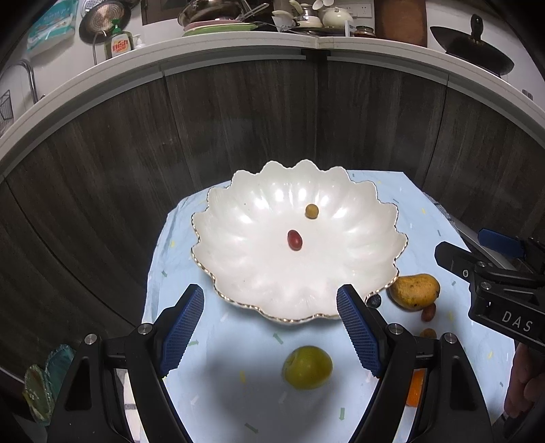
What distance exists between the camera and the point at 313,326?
0.225 m

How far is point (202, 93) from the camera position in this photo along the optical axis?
35.2 cm

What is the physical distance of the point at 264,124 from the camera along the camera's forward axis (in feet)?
1.639

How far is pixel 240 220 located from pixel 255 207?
0.120ft

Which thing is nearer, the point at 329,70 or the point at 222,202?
the point at 222,202

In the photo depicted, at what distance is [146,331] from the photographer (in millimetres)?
65

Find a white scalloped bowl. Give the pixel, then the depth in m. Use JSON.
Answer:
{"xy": [238, 238], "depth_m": 0.314}

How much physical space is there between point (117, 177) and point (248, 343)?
0.387 metres

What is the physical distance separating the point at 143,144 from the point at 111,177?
9.4cm

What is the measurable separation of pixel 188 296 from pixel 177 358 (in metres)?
0.031

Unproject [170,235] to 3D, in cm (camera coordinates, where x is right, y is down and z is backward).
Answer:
(-17.2, 0.7, -33.3)

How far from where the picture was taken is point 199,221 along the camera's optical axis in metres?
0.266

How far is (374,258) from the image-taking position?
0.257 meters

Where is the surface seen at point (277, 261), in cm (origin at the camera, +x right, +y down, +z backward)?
(1.1, 4.2, -28.7)

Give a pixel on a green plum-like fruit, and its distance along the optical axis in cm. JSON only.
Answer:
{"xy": [307, 367], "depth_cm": 15.7}

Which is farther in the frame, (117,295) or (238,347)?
(117,295)

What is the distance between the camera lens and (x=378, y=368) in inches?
2.17

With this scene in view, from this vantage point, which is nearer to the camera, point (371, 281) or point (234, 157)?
point (371, 281)

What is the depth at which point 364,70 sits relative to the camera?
37.5cm

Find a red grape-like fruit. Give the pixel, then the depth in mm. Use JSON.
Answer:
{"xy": [294, 240], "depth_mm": 294}
